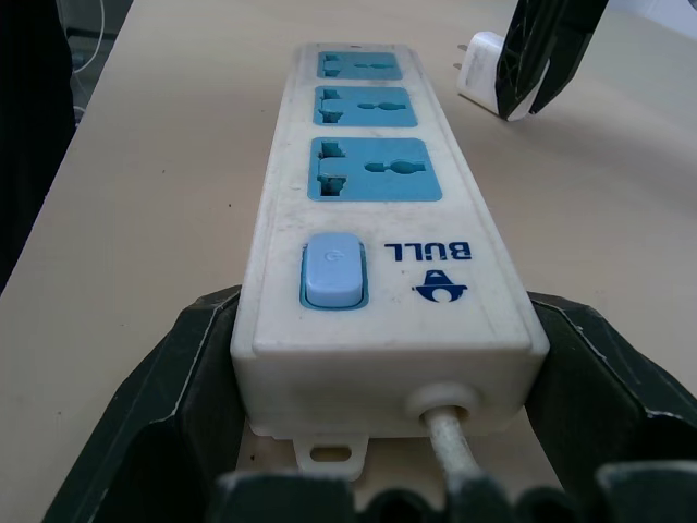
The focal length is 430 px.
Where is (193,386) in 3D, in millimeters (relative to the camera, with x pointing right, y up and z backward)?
(-21, -18, -61)

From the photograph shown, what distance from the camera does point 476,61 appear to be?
0.811ft

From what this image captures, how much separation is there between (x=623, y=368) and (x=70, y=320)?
12.0cm

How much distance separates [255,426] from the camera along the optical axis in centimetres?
8.1

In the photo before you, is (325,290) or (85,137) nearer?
(325,290)

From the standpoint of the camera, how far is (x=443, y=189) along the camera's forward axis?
105 millimetres

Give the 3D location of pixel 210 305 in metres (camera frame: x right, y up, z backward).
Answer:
(-0.024, -0.008, -0.079)

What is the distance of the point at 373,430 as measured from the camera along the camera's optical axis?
0.083 meters

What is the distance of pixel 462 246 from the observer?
0.088 meters

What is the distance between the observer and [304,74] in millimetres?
160

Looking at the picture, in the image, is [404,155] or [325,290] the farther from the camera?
[404,155]

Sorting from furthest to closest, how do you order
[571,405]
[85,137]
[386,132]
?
[85,137] → [386,132] → [571,405]

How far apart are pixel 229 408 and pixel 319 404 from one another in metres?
0.016

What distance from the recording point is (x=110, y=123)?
184 mm

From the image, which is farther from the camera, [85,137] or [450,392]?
[85,137]

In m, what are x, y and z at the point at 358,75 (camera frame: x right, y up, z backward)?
(0.006, 0.070, -0.161)

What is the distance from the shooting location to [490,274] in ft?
0.270

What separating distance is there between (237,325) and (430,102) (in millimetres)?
107

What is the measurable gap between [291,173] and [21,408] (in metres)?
0.079

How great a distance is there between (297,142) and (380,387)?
0.248ft

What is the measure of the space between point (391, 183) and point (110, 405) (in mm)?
75

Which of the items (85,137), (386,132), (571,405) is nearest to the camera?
(571,405)

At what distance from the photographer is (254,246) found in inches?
3.48
